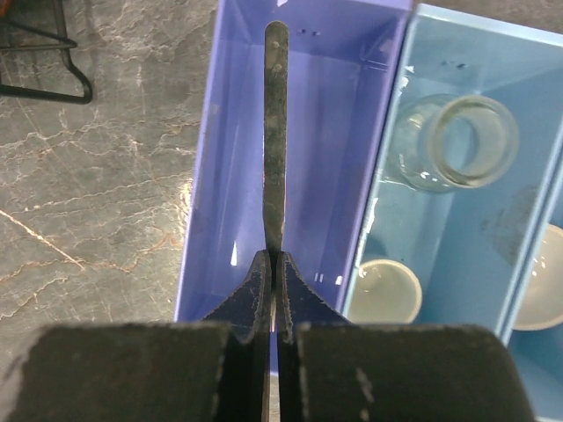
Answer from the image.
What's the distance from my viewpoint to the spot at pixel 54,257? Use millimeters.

227 mm

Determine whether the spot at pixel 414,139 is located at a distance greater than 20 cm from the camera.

no

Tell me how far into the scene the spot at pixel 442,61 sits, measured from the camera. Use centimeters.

16.8 cm

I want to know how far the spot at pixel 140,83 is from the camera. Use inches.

8.2 in

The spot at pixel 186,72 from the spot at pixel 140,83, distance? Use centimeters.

2.9 cm

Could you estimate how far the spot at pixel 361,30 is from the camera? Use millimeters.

153 mm

